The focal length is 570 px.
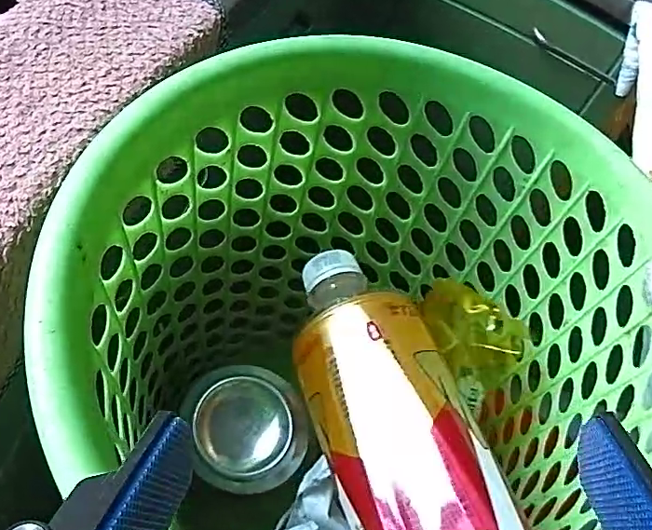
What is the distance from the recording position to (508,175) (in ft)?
0.919

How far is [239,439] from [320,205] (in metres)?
0.128

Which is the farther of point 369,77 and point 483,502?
point 369,77

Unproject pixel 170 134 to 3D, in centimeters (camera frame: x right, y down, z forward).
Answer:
(-5.7, -4.7, 19.9)

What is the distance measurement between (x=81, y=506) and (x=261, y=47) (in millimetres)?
187

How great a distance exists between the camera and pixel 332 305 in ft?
0.874

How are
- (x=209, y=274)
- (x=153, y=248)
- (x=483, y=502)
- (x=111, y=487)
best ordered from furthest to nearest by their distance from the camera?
(x=209, y=274)
(x=153, y=248)
(x=483, y=502)
(x=111, y=487)

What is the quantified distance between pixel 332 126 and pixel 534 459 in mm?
206

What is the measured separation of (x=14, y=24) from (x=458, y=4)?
1.642 feet

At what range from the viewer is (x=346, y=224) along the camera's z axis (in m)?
0.324

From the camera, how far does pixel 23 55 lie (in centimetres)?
22.2

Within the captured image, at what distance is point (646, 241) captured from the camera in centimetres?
24.2

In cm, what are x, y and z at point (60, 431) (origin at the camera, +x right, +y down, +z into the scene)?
(-6.4, 3.9, 12.2)

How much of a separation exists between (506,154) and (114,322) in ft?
0.652

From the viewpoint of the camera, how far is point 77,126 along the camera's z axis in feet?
0.687

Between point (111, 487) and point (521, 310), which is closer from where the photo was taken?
point (111, 487)

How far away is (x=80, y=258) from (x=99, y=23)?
0.501 feet

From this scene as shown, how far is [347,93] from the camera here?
255mm

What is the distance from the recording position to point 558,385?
0.292 m

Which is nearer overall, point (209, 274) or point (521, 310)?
point (209, 274)

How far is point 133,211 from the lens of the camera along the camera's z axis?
0.198 metres

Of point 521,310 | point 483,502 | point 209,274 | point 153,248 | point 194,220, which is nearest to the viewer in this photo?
point 483,502

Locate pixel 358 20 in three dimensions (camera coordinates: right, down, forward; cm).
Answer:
(3.4, -29.2, 64.4)
